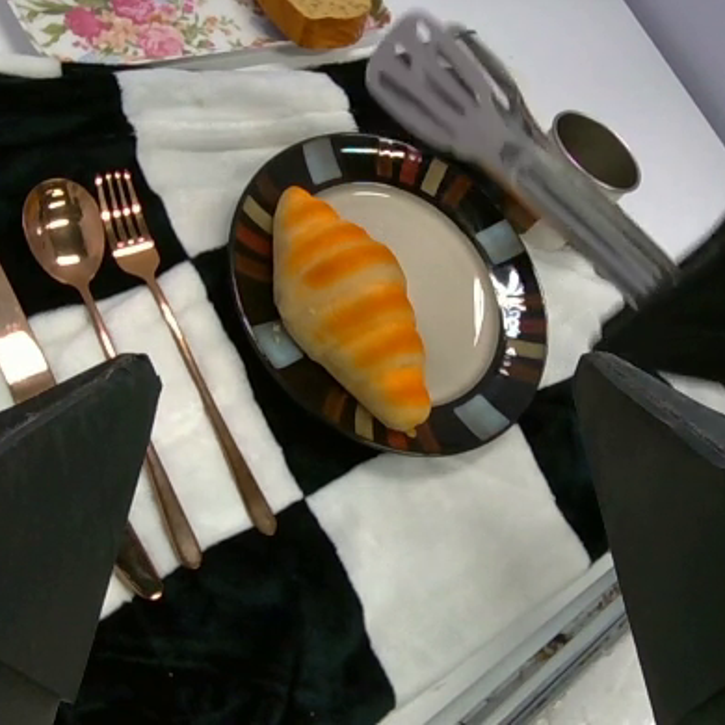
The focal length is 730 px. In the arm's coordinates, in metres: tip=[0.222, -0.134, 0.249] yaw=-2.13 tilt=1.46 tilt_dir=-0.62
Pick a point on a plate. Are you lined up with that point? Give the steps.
Plate: at (487, 400)
Spot straight below the gripper: (136, 569)
Error right in the picture ≈ 0.192 m
Error up in the picture ≈ 0.113 m
Picture right, in the arm's axes = (cos(yaw), sin(yaw)) = (cos(-2.13), sin(-2.13)) = (-0.531, -0.848)
Picture up, in the arm's axes = (-sin(yaw), cos(yaw)) = (0.848, -0.531)
Move = error right · picture right + error up · picture up = 0.192 · (-0.531, -0.848) + 0.113 · (0.848, -0.531) = (-0.006, -0.223) m
New position = tip + move = (0.222, -0.134) + (-0.006, -0.223) = (0.216, -0.357) m
Distance to move = √((-0.006)² + (-0.223)²) = 0.223 m
Lined up (within 0.02 m)? 0.223 ≥ 0.02, so no
